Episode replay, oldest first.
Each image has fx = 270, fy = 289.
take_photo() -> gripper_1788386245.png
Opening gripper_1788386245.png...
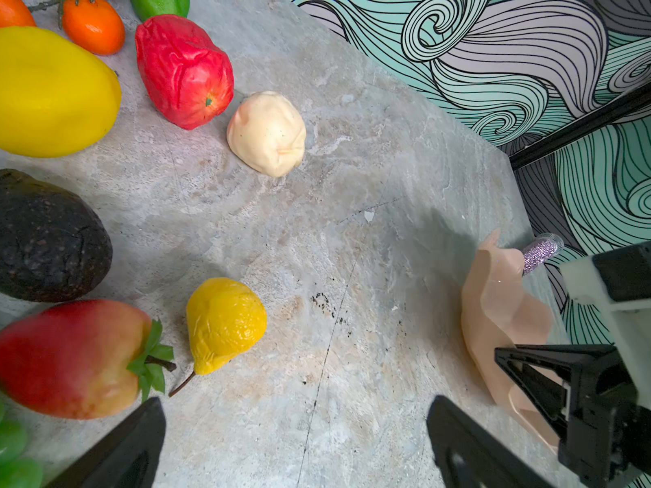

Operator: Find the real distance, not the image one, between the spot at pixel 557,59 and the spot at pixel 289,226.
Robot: 659mm.
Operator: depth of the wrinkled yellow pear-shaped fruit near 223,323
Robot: 163mm.
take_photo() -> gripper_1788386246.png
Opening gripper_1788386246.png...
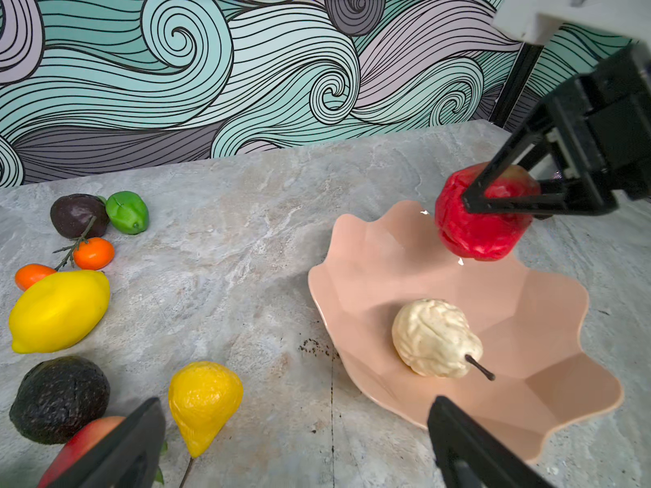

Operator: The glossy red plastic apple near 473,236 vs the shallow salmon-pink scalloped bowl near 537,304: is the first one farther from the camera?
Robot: No.
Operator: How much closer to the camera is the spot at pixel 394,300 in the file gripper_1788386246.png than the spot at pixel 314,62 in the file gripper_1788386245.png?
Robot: 72mm.
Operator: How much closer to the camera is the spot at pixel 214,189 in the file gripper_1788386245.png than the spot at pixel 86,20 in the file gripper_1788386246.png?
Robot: 135mm.
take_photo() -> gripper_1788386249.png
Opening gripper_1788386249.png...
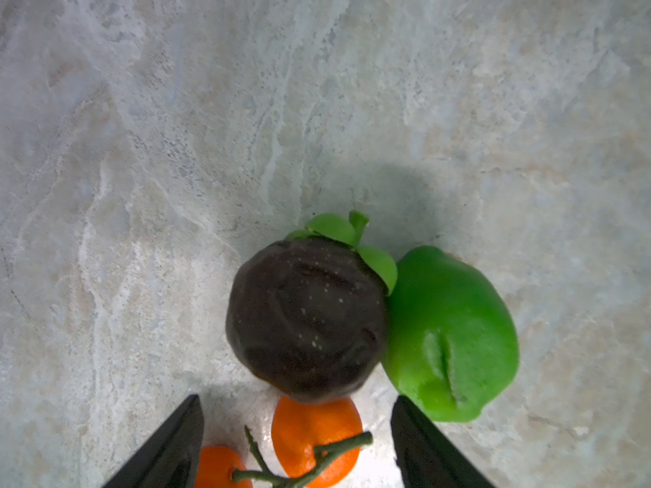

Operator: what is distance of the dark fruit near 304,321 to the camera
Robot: 83mm.
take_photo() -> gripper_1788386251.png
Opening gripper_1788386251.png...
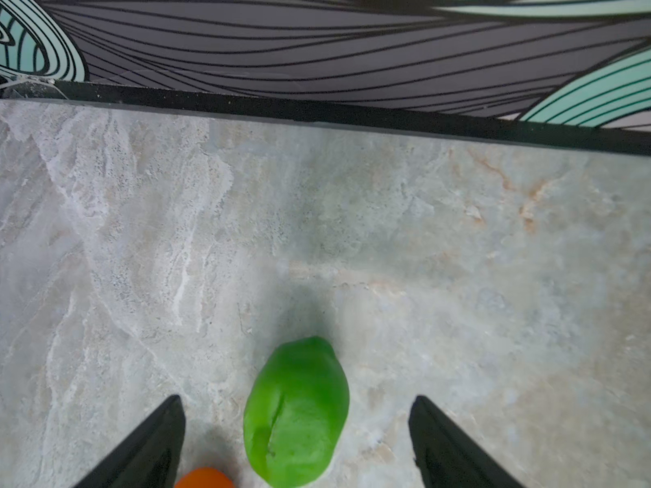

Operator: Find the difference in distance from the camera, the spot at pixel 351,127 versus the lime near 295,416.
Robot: 72mm.
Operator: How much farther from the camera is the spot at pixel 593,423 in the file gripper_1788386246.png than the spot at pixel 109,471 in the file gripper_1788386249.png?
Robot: 125mm.
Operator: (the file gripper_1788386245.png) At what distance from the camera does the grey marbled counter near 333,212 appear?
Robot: 326mm.
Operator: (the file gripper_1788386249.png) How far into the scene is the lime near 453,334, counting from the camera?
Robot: 100mm.
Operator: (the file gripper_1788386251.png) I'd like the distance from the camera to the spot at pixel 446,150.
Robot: 188mm.
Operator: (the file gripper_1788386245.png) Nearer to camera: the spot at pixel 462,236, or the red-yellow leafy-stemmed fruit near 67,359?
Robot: The red-yellow leafy-stemmed fruit near 67,359.
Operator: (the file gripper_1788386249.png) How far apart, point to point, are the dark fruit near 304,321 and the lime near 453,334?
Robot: 54mm.
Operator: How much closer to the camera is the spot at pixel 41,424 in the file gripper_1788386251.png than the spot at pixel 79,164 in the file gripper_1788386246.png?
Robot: 307mm.
